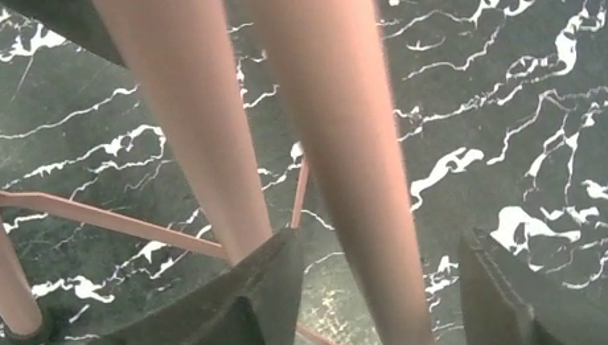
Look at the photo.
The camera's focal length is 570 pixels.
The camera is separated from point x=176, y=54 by 4.1 inches.
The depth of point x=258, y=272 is 4.3 inches.
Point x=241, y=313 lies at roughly 3.6 inches from the camera.
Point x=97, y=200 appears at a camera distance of 13.0 inches.
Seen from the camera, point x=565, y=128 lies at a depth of 13.6 inches.
